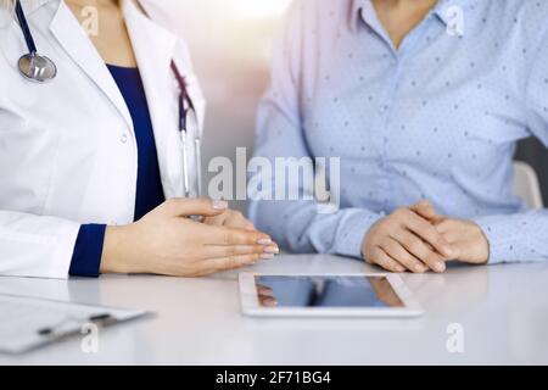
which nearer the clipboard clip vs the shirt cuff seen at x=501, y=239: The clipboard clip
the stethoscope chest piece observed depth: 4.9 feet
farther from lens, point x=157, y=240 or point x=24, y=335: Point x=157, y=240
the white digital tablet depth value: 4.3 feet
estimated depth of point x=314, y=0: 6.2 feet
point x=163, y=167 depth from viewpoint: 5.4 feet
